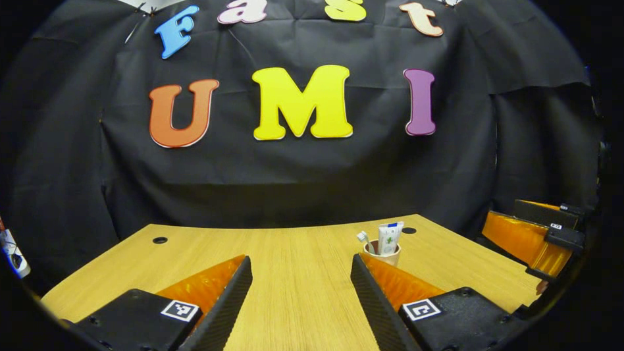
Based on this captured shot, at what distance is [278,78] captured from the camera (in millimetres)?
389

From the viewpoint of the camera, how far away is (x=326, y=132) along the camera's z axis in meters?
0.41

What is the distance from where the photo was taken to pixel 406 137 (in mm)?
428

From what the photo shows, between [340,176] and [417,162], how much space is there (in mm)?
190

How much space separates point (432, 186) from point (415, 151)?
11.1 centimetres

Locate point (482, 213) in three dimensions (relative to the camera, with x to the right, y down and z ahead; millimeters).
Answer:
(528, 135, 483)

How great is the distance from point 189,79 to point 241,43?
0.15m

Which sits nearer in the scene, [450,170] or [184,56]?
[184,56]

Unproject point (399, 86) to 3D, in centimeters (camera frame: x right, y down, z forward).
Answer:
(19.3, -22.0, 39.6)

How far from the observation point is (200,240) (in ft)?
1.22

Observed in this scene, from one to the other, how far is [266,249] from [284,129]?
0.27 m

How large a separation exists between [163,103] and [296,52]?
0.33 meters

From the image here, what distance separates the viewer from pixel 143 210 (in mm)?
390

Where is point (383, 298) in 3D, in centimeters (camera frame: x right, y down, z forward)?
(3.8, 7.3, 8.8)

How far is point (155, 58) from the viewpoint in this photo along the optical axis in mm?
339

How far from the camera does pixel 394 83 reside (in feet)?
1.30

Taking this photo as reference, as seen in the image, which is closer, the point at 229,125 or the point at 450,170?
the point at 229,125

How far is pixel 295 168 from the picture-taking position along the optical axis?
1.364ft

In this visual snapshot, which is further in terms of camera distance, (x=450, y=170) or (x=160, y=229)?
(x=450, y=170)

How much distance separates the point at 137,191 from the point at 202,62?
380mm

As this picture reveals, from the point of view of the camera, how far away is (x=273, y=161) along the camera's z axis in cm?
41.1
